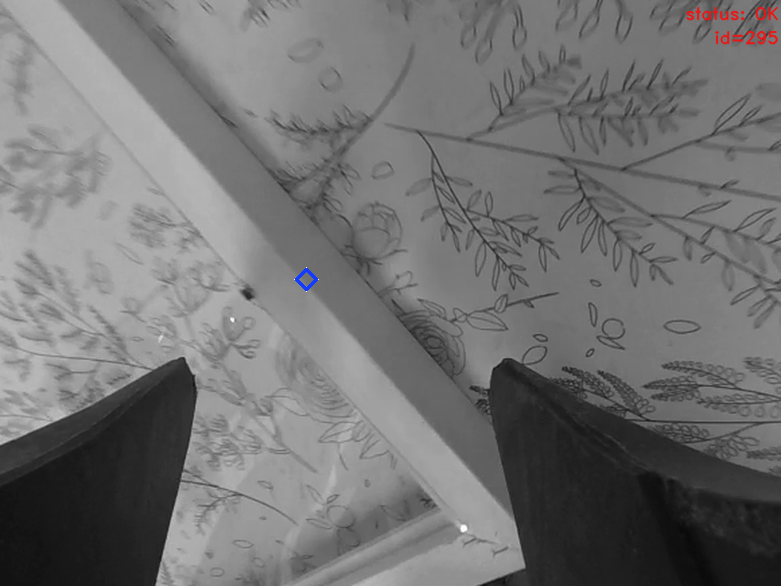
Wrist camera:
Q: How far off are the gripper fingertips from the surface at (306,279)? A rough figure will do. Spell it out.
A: Three centimetres.
